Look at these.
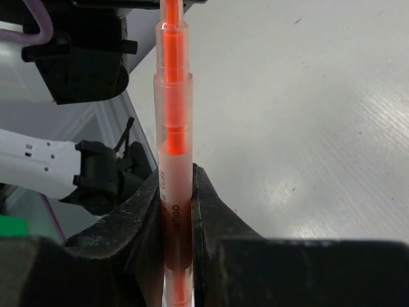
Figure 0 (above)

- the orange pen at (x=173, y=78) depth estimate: 87mm.
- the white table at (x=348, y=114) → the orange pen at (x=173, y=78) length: 375mm.
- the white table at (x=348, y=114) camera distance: 417mm.
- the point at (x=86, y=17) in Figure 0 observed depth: 239mm.
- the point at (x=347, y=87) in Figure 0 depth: 427mm.
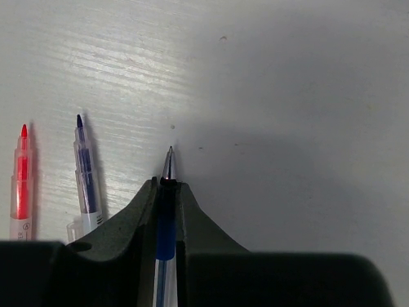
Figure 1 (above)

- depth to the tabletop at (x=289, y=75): 139mm.
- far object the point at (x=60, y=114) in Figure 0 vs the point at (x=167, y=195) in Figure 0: The point at (x=60, y=114) in Figure 0.
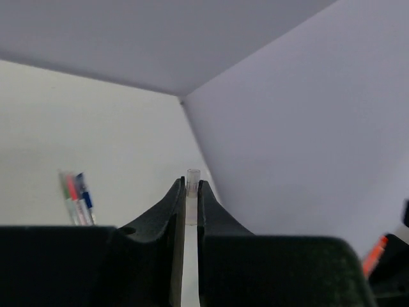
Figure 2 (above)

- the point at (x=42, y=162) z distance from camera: 406mm.
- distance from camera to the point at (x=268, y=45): 773mm.
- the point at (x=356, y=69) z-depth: 675mm.
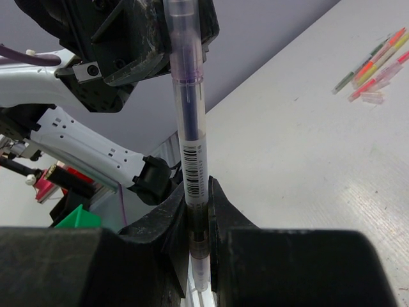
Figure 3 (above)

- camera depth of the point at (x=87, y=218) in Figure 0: 662mm.
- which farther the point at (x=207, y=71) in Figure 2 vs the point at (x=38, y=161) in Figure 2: The point at (x=207, y=71) in Figure 2.
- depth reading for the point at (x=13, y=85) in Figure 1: 141mm.
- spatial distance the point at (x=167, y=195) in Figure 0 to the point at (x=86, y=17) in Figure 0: 186mm.
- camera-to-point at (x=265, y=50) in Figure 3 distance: 742mm.
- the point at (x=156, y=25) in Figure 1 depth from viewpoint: 135mm.
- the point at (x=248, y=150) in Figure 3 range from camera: 573mm.
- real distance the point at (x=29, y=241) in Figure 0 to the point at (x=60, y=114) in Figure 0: 797mm.
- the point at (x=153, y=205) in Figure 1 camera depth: 110mm.
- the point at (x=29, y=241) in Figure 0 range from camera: 34mm.
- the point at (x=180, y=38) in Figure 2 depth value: 566mm.
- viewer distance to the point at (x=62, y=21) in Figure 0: 234mm.
